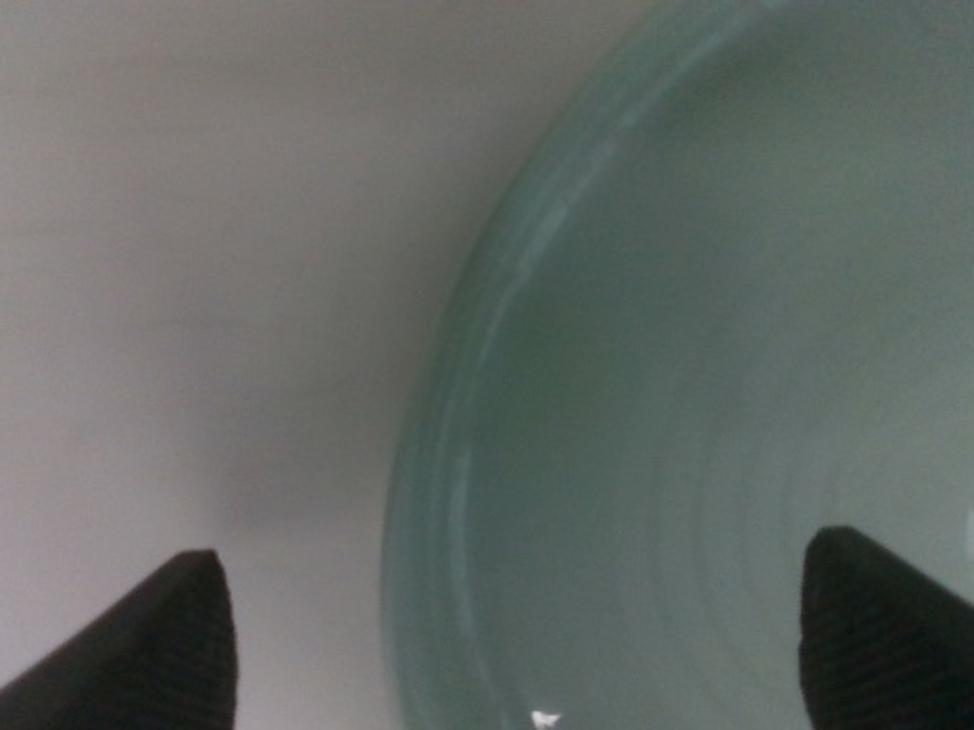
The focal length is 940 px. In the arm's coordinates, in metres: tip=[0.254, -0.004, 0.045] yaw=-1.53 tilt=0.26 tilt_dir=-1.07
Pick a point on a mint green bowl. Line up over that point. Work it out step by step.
Mint green bowl: at (801, 326)
Spot straight below the gripper: (475, 529)
Offset right in the picture ~ 0.053 m
Offset up in the picture ~ 0.029 m
Picture right, in the arm's axes = (cos(yaw), sin(yaw)) = (cos(-1.53), sin(-1.53)) = (0.041, -0.999)
Picture up, in the arm's axes = (-sin(yaw), cos(yaw)) = (0.999, 0.041)
Move = offset right * picture right + offset up * picture up = 0.053 * (0.041, -0.999) + 0.029 * (0.999, 0.041) = (0.031, -0.052) m
New position = tip + move = (0.254, -0.004) + (0.031, -0.052) = (0.285, -0.056) m
Length of the move = sqrt(0.031**2 + (-0.052)**2) = 0.061 m
Lined up to begin with (within 0.02 m)? 0.061 >= 0.02, so no
